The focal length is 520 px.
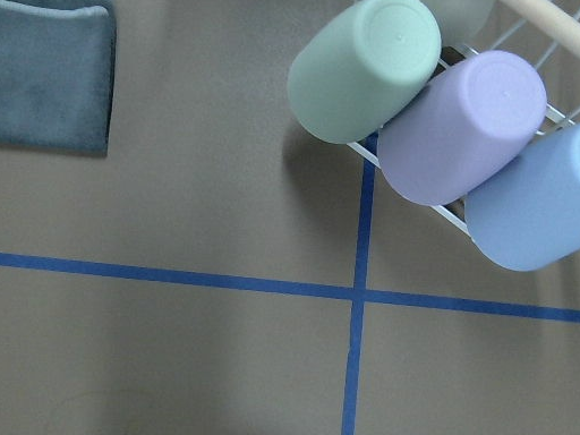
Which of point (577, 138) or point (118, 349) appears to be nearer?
point (577, 138)

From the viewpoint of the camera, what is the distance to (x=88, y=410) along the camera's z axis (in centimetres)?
40.3

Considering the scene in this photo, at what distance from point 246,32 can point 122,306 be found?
251 mm

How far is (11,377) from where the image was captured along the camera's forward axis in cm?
40.4

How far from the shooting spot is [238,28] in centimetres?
45.5

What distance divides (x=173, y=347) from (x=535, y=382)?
11.50 inches

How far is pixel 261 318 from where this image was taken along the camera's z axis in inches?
16.47

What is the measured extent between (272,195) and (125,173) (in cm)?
12.1

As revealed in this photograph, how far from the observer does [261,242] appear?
0.428 m

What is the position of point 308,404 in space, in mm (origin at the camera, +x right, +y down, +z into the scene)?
(15, 147, 409)

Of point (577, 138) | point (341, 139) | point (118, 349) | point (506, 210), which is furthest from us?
point (118, 349)

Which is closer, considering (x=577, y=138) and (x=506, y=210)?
(x=577, y=138)

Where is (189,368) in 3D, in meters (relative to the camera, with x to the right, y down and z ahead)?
(-0.078, 0.118, 0.410)

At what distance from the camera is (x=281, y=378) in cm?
41.2

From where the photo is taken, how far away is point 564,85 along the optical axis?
45.7cm

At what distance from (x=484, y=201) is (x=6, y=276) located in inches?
14.37

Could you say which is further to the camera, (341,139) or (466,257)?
(466,257)

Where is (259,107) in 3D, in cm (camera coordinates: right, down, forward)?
(-2.5, -9.3, 44.5)

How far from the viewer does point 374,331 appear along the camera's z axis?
0.420 meters

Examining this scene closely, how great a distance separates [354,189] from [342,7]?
16.4 centimetres

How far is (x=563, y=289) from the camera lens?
43.1cm

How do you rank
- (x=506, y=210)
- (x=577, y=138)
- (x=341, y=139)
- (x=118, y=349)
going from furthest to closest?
(x=118, y=349), (x=341, y=139), (x=506, y=210), (x=577, y=138)

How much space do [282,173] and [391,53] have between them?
0.162m
